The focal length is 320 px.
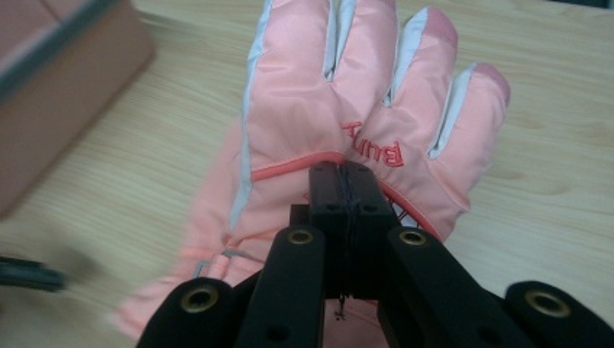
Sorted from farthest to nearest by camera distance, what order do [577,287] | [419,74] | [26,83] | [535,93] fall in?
[535,93] > [26,83] > [577,287] > [419,74]

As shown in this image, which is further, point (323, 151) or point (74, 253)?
point (74, 253)

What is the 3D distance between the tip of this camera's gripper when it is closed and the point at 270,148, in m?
0.037

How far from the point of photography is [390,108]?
0.469ft

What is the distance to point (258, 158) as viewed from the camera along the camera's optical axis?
134 millimetres

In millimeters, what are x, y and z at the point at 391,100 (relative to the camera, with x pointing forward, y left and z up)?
(145, -40, 34)

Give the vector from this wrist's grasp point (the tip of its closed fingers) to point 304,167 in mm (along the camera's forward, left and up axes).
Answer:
(16, 9, 11)

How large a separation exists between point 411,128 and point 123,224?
0.240 metres

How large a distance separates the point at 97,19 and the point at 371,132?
0.937 ft

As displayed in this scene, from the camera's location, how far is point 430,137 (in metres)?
0.141

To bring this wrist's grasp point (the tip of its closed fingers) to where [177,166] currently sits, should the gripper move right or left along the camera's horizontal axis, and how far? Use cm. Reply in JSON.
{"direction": "left", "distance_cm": 12.5}

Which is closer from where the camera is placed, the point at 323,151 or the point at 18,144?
the point at 323,151

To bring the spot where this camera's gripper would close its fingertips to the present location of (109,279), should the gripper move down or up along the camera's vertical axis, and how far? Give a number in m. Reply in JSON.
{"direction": "down", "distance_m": 0.071}

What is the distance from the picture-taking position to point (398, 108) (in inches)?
5.62

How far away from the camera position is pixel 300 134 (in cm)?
12.7

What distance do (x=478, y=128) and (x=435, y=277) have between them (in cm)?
10.7

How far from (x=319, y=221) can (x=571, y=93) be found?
1.103ft

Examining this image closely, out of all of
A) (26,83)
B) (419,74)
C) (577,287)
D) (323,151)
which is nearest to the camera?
(323,151)

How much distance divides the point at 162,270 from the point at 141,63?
0.774ft

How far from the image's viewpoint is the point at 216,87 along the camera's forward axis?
0.329 metres

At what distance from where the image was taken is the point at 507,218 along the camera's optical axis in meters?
0.238

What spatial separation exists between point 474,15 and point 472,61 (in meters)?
0.078

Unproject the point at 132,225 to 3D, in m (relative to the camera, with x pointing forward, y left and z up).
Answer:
(0.258, 0.143, -0.042)

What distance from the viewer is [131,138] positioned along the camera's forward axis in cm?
30.4

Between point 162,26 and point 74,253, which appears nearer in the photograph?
point 74,253

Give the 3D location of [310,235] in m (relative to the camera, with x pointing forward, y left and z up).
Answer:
(0.075, -0.001, -0.015)

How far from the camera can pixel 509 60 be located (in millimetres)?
320
